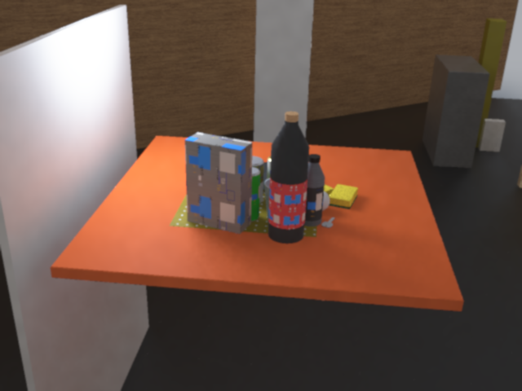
[request] From the camera, how far is the sponge at (x=343, y=196)? Tell me briefly.
[reply] 1.59 m or so.
[request] Say the depth of the box at (x=218, y=182). Answer in a sentence.
[reply] The box at (x=218, y=182) sits about 1.40 m away.
[request] How much more depth does point (x=18, y=353) have than point (x=298, y=223)? Tell me briefly.
[reply] Just about 0.90 m.
[request] Depth to the bottle at (x=314, y=191), please. Answer in a sentence.
[reply] It's 1.44 m away.
[request] Say the depth of point (x=227, y=208). Tell me briefly.
[reply] 1.42 m from the camera.
